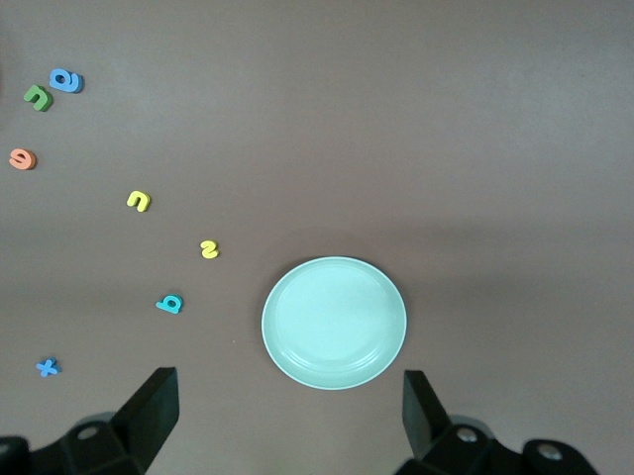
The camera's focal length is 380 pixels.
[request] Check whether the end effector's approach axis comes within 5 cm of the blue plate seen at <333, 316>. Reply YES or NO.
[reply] NO.
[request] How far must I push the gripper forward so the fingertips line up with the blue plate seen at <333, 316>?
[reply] 37 cm.
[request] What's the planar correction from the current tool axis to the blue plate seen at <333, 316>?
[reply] 3 cm to the right and 9 cm down.
